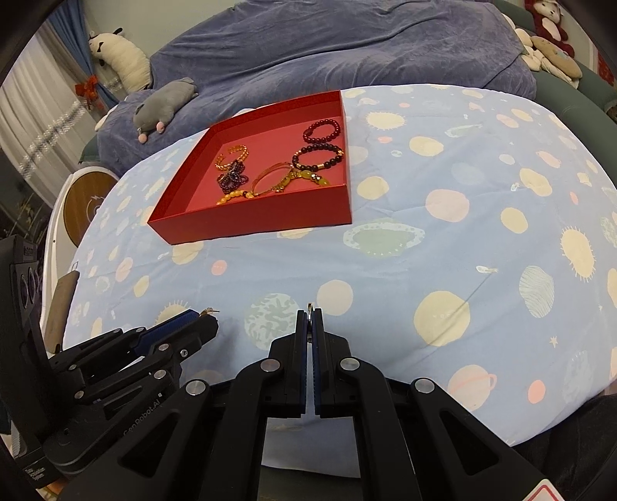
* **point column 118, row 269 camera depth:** 31 cm
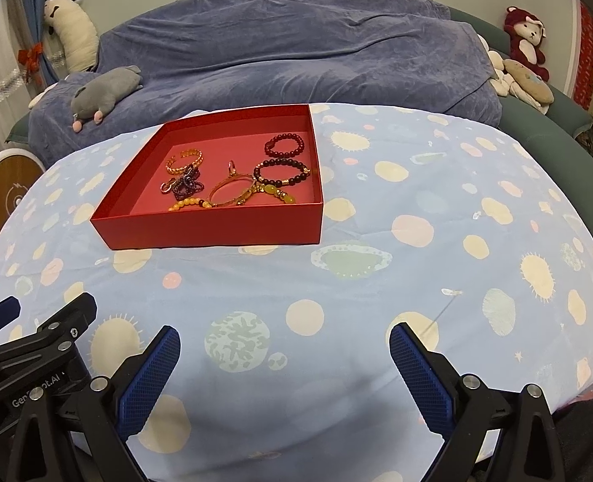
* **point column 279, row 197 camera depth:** 29 cm
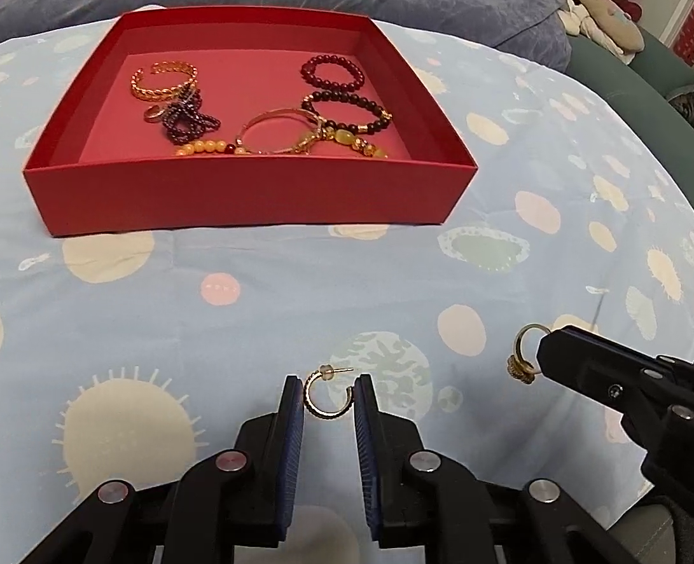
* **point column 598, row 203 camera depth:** 33 cm
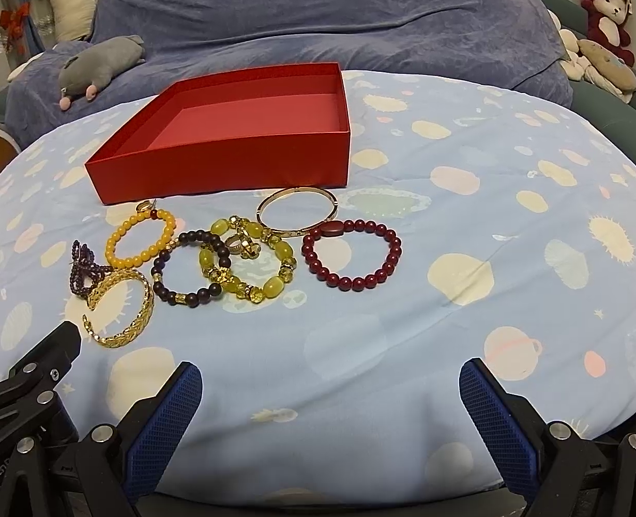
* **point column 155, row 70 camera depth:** 89 cm
